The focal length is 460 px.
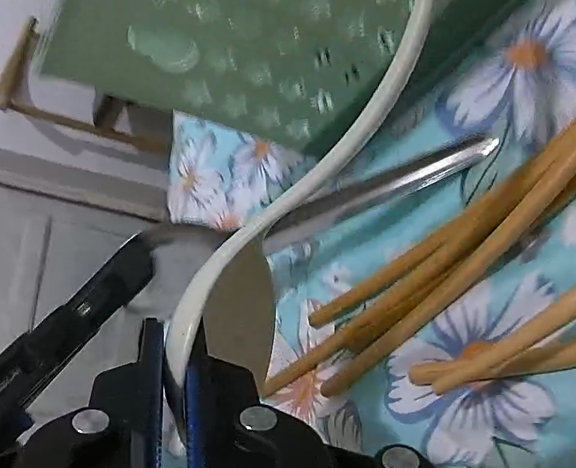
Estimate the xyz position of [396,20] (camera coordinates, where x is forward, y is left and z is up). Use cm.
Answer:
(14.2, -4.0, 7.0)

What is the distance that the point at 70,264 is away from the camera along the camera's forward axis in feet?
4.88

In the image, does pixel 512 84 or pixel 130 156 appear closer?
pixel 512 84

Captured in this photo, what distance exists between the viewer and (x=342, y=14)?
0.14 meters

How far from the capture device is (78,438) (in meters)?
0.07

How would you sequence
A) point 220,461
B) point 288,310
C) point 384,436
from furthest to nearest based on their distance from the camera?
point 288,310 > point 384,436 > point 220,461

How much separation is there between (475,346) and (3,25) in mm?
1593

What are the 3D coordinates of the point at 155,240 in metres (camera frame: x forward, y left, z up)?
(0.197, 0.058, -0.003)

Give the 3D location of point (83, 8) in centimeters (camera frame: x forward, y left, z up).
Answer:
(11.4, 5.7, 6.7)

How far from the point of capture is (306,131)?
18.6cm

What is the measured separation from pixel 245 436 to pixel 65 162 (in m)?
1.41

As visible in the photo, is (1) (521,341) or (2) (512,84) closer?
(1) (521,341)

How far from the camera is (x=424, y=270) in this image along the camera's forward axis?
5.86 inches

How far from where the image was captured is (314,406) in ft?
0.63

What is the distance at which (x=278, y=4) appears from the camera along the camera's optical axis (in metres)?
0.13

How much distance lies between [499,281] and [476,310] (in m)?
0.01

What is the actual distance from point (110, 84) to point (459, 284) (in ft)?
0.44

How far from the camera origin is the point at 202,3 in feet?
0.41

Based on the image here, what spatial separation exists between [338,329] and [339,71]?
0.336ft

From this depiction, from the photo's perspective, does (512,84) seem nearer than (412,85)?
Yes

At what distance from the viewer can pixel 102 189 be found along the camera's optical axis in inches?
58.32

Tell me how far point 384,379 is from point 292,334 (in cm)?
6.3

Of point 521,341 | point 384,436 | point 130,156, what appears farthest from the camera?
point 130,156
